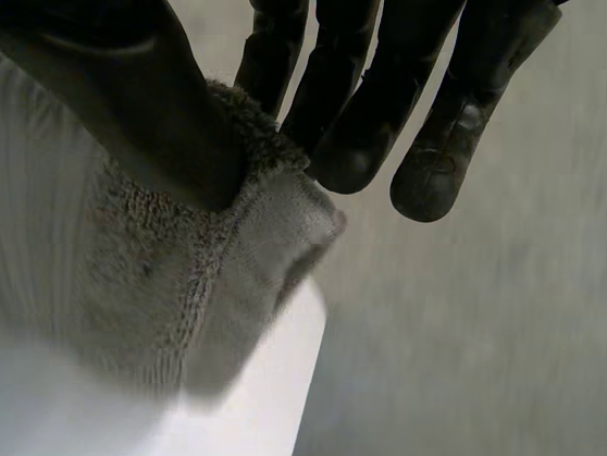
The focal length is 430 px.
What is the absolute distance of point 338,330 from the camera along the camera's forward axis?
0.675 metres

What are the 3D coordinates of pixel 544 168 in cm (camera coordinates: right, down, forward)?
(29.8, -7.4, 53.7)

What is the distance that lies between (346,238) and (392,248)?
66 mm

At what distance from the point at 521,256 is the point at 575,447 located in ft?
1.075

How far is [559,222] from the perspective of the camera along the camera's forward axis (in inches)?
21.78

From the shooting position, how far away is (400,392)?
0.689m

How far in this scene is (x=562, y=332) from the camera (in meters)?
0.597

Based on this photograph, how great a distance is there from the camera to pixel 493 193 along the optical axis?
1.843 feet

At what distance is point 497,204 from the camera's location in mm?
565

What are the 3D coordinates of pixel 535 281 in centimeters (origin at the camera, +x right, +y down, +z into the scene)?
(31.1, 7.1, 58.2)

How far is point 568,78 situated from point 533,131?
0.066 metres

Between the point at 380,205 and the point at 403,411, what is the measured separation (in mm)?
349

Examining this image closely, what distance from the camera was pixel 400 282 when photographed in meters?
0.632

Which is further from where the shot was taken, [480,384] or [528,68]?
[480,384]

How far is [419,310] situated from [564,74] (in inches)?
14.00

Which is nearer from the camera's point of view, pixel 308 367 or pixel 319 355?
pixel 308 367

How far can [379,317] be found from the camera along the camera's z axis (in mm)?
657

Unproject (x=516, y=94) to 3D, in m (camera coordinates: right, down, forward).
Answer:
(0.255, -0.161, 0.518)

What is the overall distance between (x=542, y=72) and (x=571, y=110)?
5.7 cm

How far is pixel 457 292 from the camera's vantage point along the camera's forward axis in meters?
0.616
